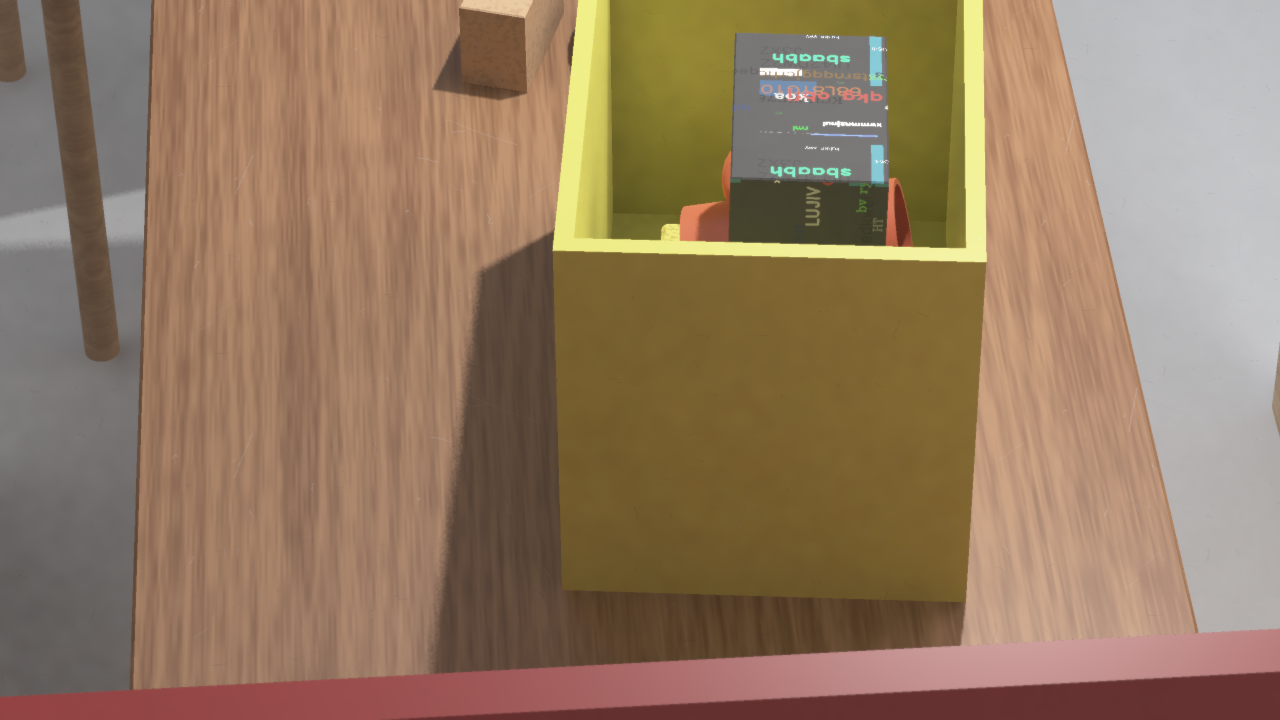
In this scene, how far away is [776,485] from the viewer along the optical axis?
81.39 inches

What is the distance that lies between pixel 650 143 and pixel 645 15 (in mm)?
86

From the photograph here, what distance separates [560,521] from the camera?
6.859 feet

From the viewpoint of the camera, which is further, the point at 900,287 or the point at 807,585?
the point at 807,585

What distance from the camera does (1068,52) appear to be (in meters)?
3.69

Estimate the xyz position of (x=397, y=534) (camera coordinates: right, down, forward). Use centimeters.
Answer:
(-12.2, 8.8, 215.3)

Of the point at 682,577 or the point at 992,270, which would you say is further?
the point at 992,270

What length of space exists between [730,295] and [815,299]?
1.56 inches

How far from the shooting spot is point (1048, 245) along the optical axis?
2.32m

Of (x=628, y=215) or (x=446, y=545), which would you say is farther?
(x=628, y=215)

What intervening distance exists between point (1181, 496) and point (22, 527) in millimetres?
884

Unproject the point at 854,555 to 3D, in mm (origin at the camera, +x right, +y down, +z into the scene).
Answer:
(105, 96, 2096)

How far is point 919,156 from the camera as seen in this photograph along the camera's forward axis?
90.55 inches

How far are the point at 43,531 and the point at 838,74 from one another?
51.44 inches

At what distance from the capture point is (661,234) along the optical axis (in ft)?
7.42

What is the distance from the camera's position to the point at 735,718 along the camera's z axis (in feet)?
4.69

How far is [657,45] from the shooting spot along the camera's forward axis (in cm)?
225.9

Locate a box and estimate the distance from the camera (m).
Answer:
[506, 40], 2.400 m
